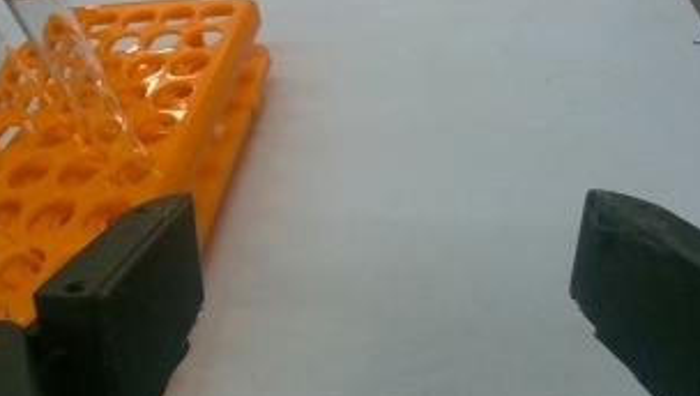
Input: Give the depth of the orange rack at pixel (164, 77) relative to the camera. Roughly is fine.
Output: 228 millimetres
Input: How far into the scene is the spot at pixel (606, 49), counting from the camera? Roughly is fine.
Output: 273 millimetres
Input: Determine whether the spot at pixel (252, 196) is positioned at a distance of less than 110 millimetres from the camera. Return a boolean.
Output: False
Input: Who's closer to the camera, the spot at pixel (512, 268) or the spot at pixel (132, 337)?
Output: The spot at pixel (132, 337)
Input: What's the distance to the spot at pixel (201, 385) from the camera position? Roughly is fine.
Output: 178 millimetres
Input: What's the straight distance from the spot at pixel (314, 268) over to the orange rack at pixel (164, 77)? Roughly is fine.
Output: 110 millimetres
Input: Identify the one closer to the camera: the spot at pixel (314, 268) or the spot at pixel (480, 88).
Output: The spot at pixel (314, 268)
